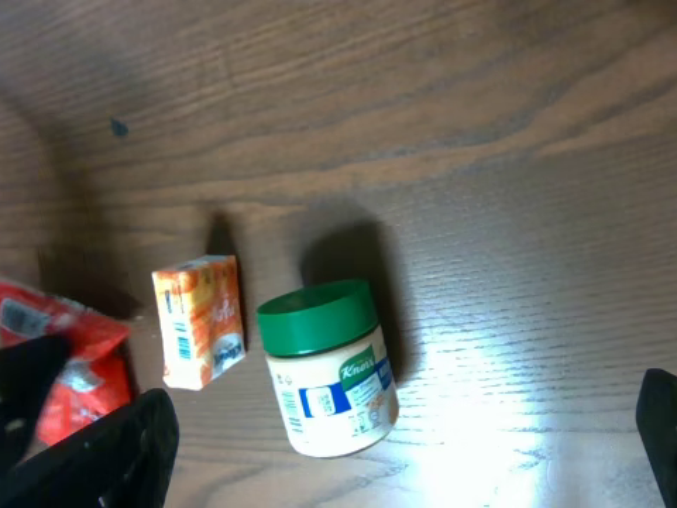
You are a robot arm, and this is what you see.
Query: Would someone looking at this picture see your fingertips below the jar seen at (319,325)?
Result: Yes.
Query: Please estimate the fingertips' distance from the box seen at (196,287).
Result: 21.6 cm.
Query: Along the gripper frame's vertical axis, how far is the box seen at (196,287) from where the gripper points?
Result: Down by 6.2 cm.
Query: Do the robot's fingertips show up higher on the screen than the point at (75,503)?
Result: Yes.
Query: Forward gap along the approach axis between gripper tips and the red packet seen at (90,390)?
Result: 19.2 cm.
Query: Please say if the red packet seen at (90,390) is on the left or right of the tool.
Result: Left.
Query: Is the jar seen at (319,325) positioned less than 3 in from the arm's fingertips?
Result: No.
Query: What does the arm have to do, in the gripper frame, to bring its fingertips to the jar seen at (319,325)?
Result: Left by 3.9 cm, down by 5.8 cm, forward by 12.3 cm.
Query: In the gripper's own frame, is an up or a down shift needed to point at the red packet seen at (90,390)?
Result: Down.
